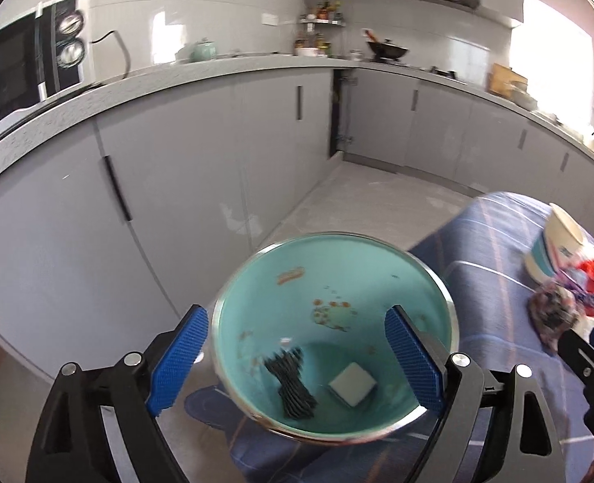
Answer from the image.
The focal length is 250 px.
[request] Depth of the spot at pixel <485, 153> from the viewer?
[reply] Depth: 129.8 centimeters.
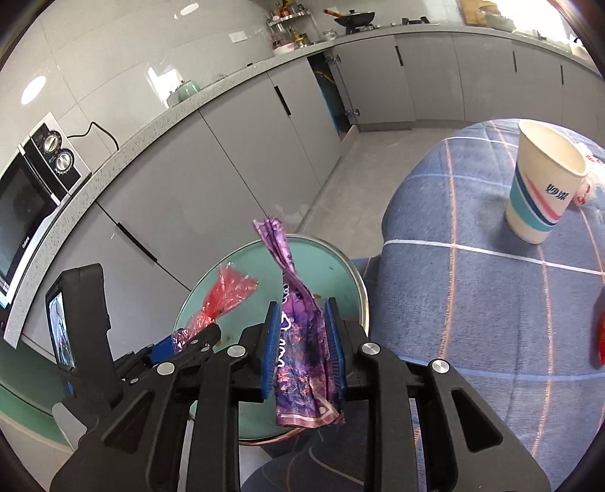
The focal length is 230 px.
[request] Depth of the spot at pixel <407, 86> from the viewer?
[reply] Depth: 116.5 centimeters.
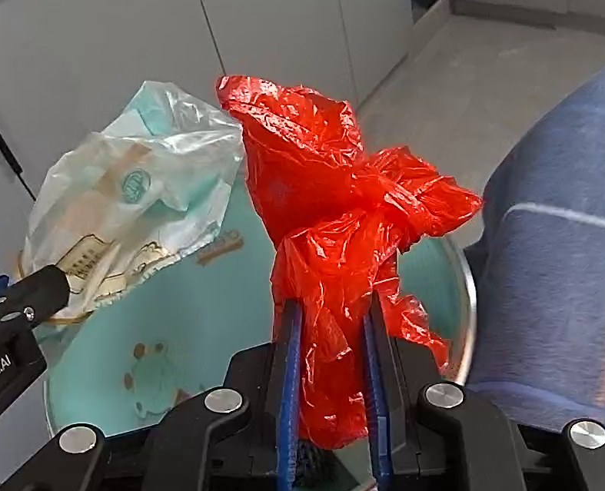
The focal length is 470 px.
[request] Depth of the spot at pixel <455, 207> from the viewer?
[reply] Depth: 14.8 centimeters.
